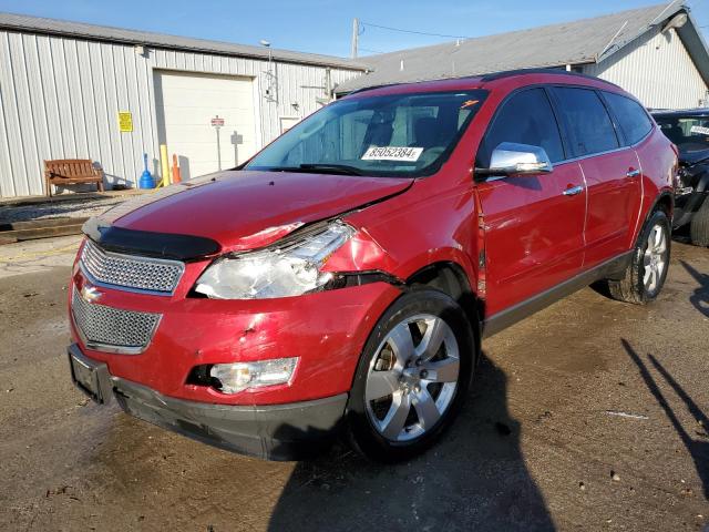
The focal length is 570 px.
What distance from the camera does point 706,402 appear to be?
10.6 ft

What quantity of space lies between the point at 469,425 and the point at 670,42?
22131 millimetres

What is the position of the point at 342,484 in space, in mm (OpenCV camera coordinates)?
(-52, 984, 2557)

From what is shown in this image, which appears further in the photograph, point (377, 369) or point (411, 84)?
point (411, 84)

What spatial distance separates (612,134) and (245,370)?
3.55 metres

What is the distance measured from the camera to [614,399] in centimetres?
332

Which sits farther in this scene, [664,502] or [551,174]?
[551,174]

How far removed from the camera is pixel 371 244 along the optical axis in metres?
2.38

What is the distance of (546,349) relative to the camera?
411 centimetres

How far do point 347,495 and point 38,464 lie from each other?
1.53 metres

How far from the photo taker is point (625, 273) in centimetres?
474

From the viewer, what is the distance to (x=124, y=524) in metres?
2.33

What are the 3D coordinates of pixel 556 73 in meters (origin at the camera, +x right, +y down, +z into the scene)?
(1.43, -1.36, 4.01)

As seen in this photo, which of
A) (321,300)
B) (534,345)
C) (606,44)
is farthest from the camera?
(606,44)

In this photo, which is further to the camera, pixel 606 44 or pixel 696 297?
pixel 606 44

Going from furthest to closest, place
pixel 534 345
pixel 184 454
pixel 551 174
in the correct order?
pixel 534 345 > pixel 551 174 > pixel 184 454

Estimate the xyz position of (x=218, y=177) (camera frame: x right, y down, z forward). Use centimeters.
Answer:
(-79, -51, 331)

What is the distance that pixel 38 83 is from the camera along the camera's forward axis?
14.7 meters

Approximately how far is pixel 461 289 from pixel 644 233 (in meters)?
2.65

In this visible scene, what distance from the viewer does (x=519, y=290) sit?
3326 mm

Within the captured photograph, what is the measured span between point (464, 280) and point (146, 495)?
1792 millimetres

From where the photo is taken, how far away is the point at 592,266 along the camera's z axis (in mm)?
4098

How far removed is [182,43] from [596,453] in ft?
58.7
